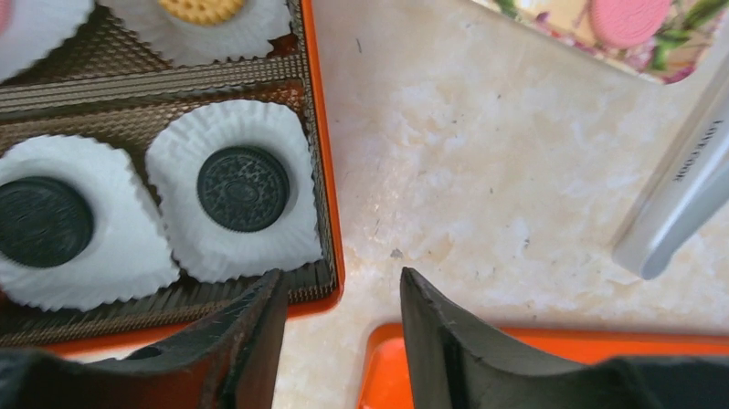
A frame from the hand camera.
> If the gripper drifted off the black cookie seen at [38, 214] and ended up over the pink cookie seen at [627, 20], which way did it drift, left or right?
right
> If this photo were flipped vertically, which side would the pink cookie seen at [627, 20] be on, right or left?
right
